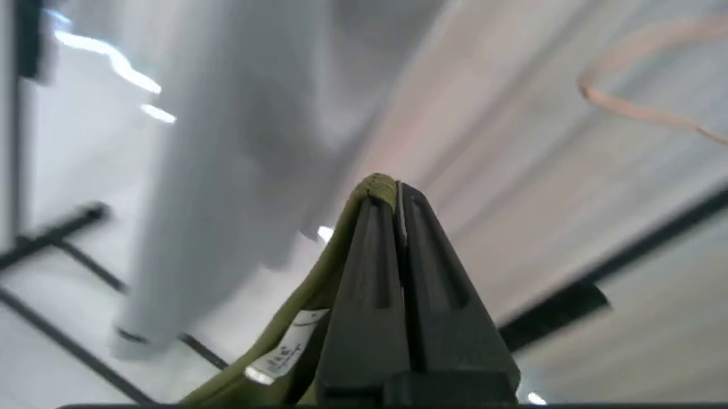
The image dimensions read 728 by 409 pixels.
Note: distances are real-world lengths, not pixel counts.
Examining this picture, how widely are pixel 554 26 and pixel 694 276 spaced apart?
73.6cm

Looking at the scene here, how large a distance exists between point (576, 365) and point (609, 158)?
2.303 ft

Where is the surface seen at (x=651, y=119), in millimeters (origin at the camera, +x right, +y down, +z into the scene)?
(657, -193, 826)

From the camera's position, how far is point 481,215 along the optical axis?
1055mm

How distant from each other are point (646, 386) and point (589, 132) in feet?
2.78

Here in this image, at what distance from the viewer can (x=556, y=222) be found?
3.293ft

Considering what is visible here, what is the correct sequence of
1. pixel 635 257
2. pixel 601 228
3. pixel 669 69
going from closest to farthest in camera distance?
pixel 635 257 < pixel 669 69 < pixel 601 228

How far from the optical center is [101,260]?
32.01 inches

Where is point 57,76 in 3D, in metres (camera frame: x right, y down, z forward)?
(-0.899, -0.378, 1.073)

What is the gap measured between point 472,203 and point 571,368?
0.67 m

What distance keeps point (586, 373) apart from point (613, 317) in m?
0.25

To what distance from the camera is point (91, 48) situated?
1.21m

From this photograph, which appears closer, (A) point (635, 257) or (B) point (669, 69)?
(A) point (635, 257)

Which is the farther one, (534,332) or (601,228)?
(601,228)

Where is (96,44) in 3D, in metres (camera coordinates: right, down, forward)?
(-0.879, -0.529, 1.203)

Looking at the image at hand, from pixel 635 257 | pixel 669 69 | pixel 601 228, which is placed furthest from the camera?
pixel 601 228

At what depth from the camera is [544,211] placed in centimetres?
100.1

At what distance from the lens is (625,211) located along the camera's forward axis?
0.93 meters

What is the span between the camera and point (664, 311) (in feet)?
3.29

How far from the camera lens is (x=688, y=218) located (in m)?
0.33

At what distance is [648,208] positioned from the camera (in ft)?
2.99

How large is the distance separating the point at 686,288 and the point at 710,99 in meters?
0.49

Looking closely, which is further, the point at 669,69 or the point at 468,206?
the point at 468,206
